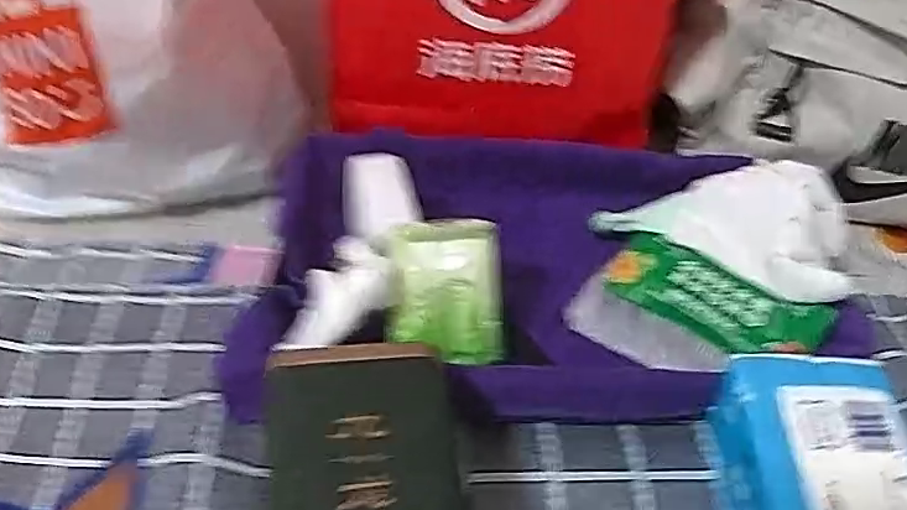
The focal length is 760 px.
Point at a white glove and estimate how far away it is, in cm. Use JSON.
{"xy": [781, 224], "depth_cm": 41.4}
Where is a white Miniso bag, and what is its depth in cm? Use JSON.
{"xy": [94, 14], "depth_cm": 32.3}
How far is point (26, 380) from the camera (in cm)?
34.9
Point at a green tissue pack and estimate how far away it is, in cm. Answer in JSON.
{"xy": [447, 286], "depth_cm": 37.9}
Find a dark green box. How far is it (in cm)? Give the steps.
Position in the image: (366, 484)
Edge pixels: (267, 507), (466, 491)
Apparent size = sqrt((466 - 267)^2 + (507 - 491)^2) = 200 px
True size ≈ 7.6 cm
Distance from the camera = focal length * true size / apparent size = 760 * 7.6 / 200 = 28.9 cm
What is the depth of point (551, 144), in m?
0.507
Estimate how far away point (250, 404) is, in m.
0.351
